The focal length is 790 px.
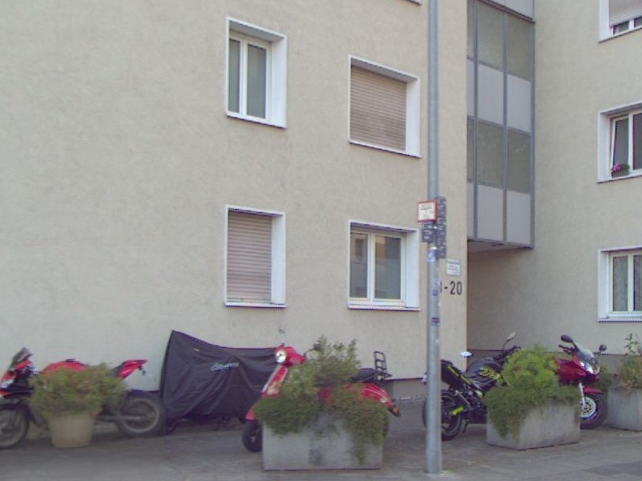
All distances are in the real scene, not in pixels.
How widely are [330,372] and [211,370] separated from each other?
2.64 meters

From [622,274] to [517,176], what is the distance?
11.5 ft

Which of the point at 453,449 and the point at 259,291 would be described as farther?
the point at 259,291

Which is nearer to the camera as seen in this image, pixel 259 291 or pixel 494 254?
pixel 259 291

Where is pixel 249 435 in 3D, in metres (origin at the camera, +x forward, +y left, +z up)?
(8.99, 0.84, -2.19)

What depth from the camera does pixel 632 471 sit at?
778 cm

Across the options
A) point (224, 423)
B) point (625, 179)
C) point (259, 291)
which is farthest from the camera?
point (625, 179)

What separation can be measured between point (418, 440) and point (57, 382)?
426cm

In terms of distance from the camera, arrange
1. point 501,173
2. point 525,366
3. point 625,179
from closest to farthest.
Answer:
1. point 525,366
2. point 625,179
3. point 501,173

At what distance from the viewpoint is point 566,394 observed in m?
9.84

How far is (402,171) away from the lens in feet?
47.6

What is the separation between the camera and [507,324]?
2009 centimetres

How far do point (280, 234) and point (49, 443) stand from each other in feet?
18.6

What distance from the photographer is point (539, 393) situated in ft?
30.8

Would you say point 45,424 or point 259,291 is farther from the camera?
point 259,291

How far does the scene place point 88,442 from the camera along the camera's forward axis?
304 inches

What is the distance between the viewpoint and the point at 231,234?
40.3ft

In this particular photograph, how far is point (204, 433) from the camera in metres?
9.66

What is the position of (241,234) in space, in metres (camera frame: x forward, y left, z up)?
(12.42, 1.26, 0.08)

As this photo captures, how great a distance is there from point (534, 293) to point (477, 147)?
380 centimetres

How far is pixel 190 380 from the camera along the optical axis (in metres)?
10.1

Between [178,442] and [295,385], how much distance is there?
6.42 ft

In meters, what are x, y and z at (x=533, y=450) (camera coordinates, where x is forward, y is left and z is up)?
(8.79, -2.41, -2.29)
